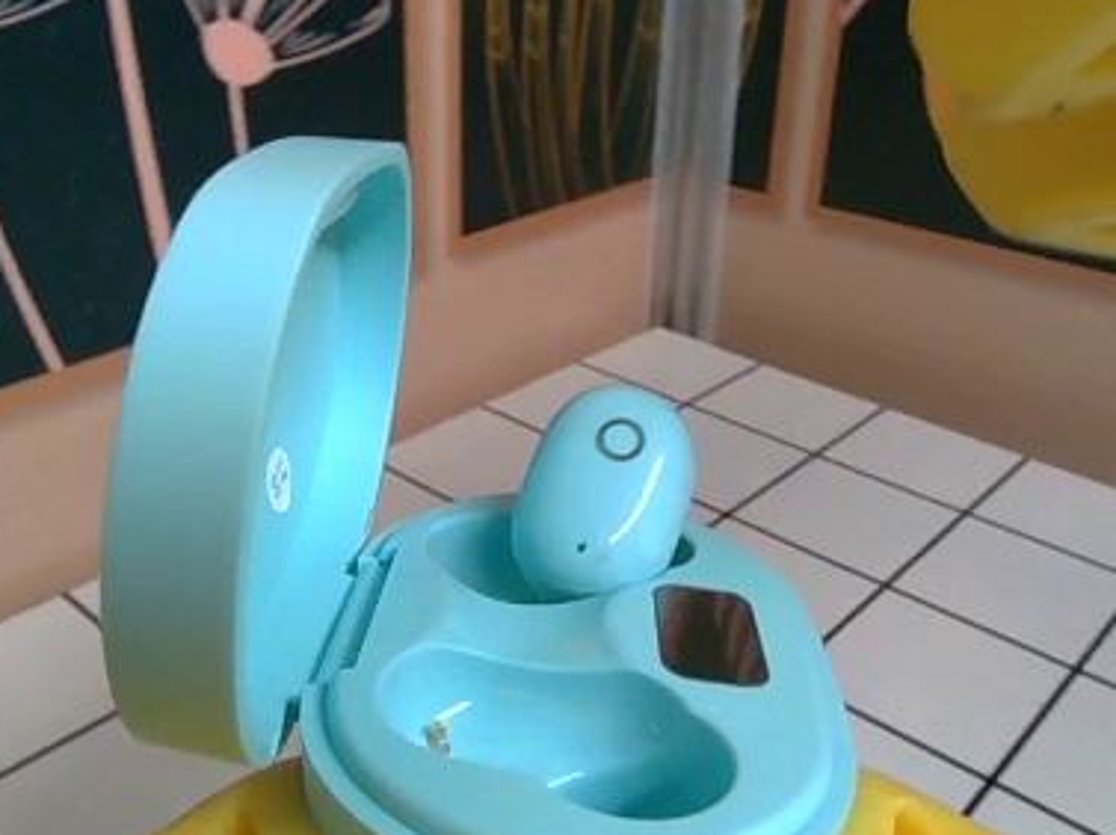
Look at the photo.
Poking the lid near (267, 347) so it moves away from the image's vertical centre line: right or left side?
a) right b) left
a
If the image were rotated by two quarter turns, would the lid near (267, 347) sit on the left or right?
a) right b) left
a
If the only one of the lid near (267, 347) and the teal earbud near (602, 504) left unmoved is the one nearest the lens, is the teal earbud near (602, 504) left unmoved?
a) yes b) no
b
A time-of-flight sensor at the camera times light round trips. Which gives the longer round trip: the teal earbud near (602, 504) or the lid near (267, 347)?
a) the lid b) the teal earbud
b
